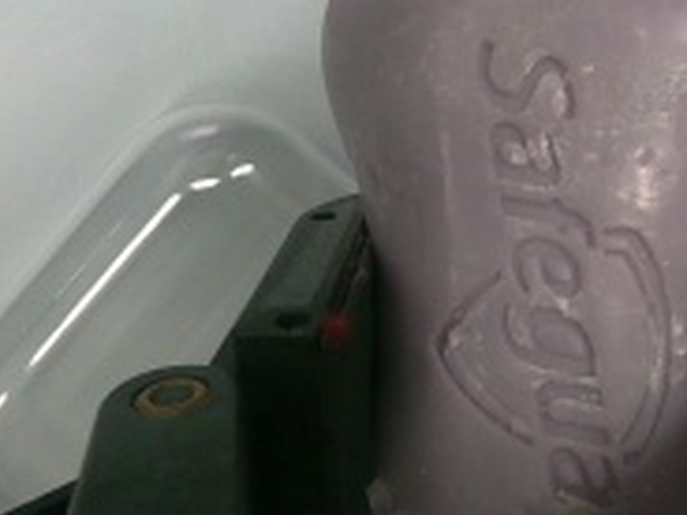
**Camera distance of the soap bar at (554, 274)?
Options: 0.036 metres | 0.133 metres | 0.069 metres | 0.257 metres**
0.069 metres

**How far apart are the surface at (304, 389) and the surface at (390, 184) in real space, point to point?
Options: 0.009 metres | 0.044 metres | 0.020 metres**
0.020 metres

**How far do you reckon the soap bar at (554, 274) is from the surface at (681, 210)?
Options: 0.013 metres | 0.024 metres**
0.013 metres

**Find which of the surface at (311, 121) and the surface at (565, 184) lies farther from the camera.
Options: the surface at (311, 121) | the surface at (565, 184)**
the surface at (311, 121)

